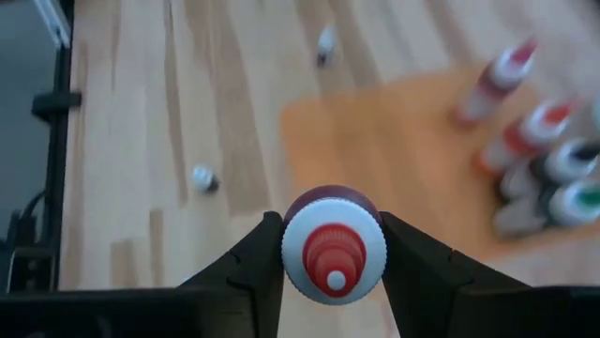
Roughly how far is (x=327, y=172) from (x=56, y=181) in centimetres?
31.8

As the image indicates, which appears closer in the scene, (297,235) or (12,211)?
(297,235)

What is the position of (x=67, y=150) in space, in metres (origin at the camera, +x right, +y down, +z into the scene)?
(-0.286, -0.025, 0.369)

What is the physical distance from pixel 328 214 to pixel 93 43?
498 mm

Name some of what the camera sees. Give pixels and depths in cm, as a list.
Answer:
- white cap (292, 246): 8.1 cm
- red food coloring bottle (334, 249): 7.4 cm

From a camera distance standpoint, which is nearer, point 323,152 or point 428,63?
point 323,152

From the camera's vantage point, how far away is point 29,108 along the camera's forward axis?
391 mm

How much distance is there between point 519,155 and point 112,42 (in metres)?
0.52

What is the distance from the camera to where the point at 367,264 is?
8.0 centimetres

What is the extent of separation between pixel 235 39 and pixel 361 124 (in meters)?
0.21

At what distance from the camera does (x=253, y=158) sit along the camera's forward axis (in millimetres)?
357

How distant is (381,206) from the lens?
33.2 cm

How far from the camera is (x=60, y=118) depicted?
15.16 inches

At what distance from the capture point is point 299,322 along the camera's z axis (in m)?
0.29

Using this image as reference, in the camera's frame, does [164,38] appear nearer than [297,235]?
No

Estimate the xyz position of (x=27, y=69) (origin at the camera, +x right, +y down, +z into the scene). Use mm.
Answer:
(-375, -139, 414)

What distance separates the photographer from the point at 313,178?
34.6 cm

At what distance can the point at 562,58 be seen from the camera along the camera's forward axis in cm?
39.3
